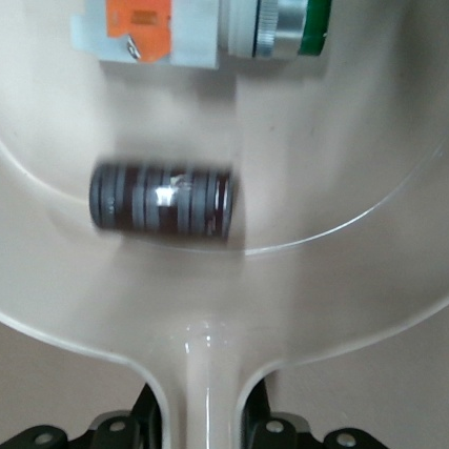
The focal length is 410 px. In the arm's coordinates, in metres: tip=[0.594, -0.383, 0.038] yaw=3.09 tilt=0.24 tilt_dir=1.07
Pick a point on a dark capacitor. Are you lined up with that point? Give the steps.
Dark capacitor: pixel (168, 199)
Going straight down, the gripper lands at: (205, 410)
Gap right in the picture: about -0.014 m
Gap up in the picture: about 0.083 m
Picture right, in the arm's axes = (cos(yaw), sin(yaw)) = (cos(3.09), sin(3.09)) = (-0.999, 0.052)
Picture up, in the arm's axes = (-sin(yaw), cos(yaw)) = (-0.052, -0.999)
Move = gap right * picture right + gap up * picture up = -0.014 * (-0.999, 0.052) + 0.083 * (-0.052, -0.999) = (0.010, -0.084) m
New position = tip + move = (0.594, -0.383) + (0.010, -0.084) = (0.604, -0.467) m
Distance to move = sqrt(0.010^2 + (-0.084)^2) = 0.085 m
Lined up (within 0.02 m)? 0.085 >= 0.02, so no
